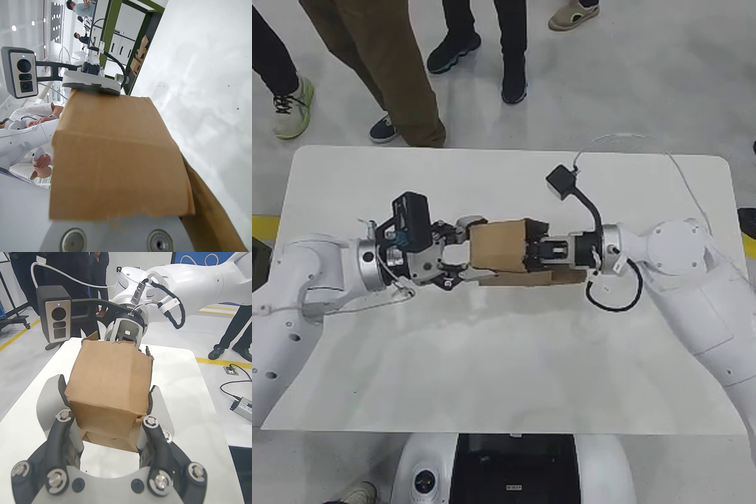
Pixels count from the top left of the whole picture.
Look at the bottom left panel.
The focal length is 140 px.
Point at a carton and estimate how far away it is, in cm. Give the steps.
Location: (108, 388)
Edges: (67, 383), (148, 400)
Size in pixels = √((148 − 67)² + (400 − 383)²) = 83 px
Real size ≈ 6.6 cm
Distance from the camera = focal length × real size ÷ size in pixels = 140 × 6.6 ÷ 83 = 11.1 cm
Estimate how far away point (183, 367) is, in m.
0.54
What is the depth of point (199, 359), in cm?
154.1
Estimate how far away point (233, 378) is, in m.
1.31
